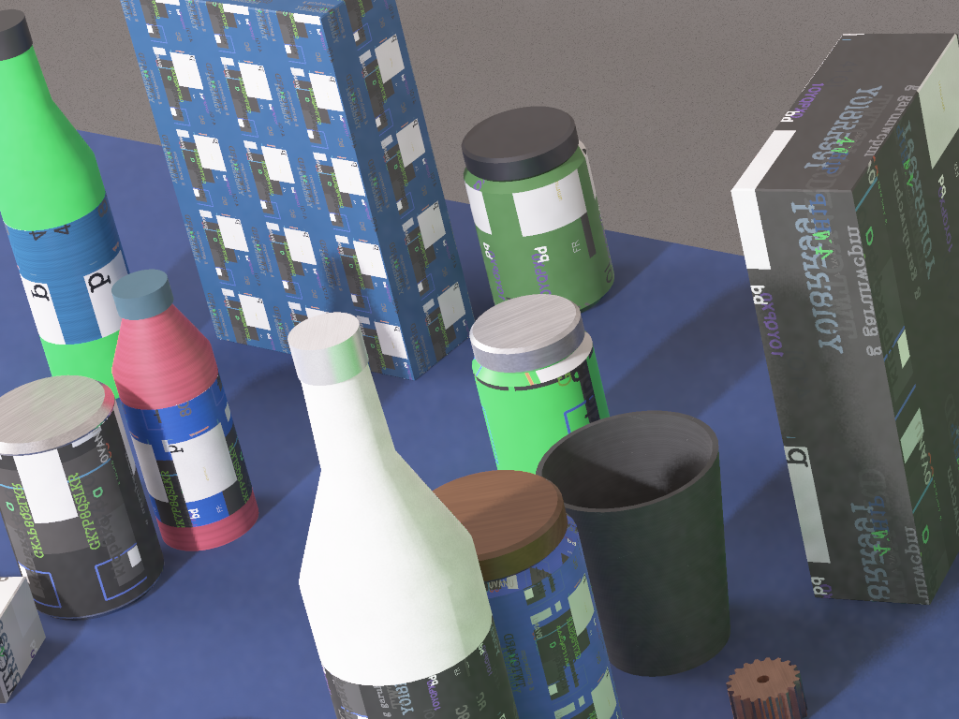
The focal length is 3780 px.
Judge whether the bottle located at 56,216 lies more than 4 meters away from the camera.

no

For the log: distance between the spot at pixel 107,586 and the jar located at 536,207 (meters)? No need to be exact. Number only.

0.3

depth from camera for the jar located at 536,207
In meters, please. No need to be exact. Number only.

2.1

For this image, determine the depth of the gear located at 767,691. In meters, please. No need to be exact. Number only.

1.7

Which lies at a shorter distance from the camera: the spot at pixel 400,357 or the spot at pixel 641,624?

spot at pixel 641,624

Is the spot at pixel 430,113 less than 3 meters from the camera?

no

